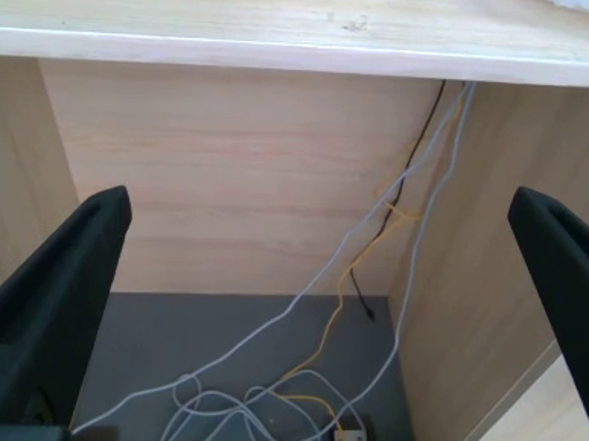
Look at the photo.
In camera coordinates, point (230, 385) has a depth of 1.163 meters.
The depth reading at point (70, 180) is 1.010 meters.
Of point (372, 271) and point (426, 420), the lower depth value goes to point (426, 420).
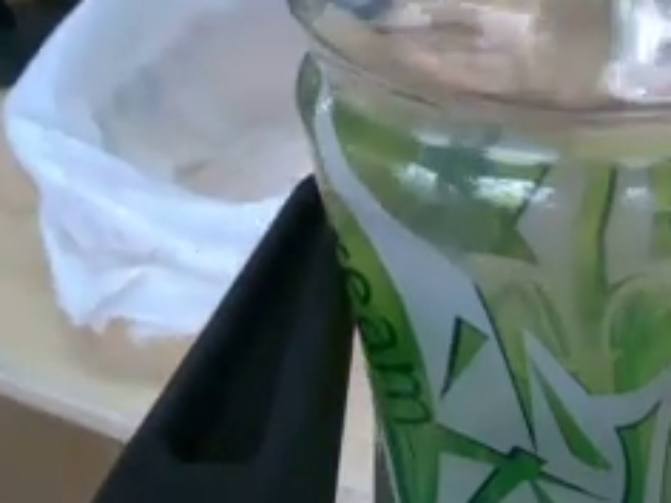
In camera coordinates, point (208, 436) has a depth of 0.091 meters.
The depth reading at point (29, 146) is 0.540 meters.
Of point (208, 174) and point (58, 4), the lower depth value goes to point (208, 174).
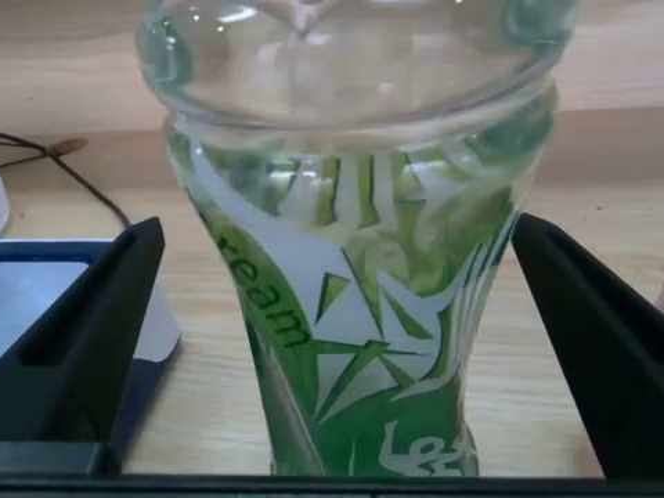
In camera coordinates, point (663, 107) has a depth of 0.404 meters.
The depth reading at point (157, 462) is 0.195 meters.
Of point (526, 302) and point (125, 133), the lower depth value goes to point (526, 302).
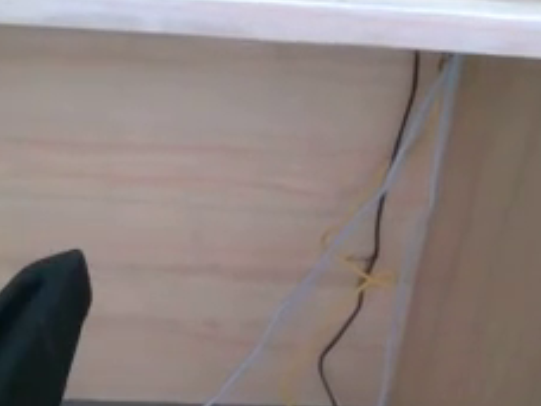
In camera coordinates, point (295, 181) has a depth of 1.008 meters.
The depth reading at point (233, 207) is 1.044 meters.
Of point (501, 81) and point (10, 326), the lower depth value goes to point (10, 326).
